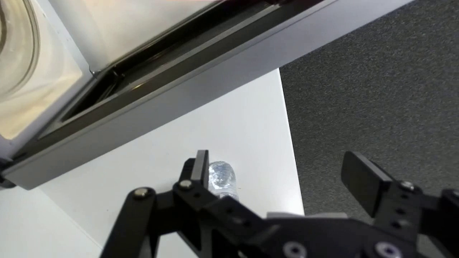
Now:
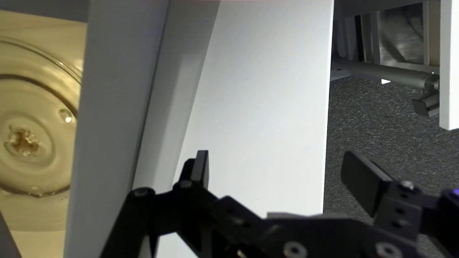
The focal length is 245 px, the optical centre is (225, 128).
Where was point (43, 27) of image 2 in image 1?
out of view
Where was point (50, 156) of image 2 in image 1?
out of view
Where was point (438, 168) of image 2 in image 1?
[428, 29]
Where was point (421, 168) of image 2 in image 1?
[410, 32]
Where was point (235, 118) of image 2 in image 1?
out of view
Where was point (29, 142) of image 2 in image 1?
out of view
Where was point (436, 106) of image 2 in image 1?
out of view
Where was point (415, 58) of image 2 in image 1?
out of view
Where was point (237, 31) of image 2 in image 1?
out of view
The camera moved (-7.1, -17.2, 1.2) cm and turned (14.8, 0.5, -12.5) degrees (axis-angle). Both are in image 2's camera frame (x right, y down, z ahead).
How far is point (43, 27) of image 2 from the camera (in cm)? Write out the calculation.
In image 1: out of view, so can't triangulate
Estimated depth: about 28.0 cm
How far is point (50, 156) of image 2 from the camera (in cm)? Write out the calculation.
In image 1: out of view, so can't triangulate
Estimated depth: about 34.7 cm
